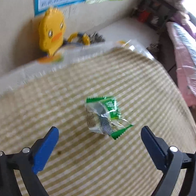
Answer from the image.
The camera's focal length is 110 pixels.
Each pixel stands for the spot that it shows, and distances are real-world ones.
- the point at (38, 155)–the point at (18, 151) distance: 76 mm.
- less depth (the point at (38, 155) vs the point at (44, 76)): The point at (38, 155).
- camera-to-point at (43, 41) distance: 387 mm.
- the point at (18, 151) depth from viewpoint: 100 mm.
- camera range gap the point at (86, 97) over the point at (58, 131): 51 mm.
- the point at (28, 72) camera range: 149 mm.
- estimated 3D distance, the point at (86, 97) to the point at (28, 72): 109 mm.
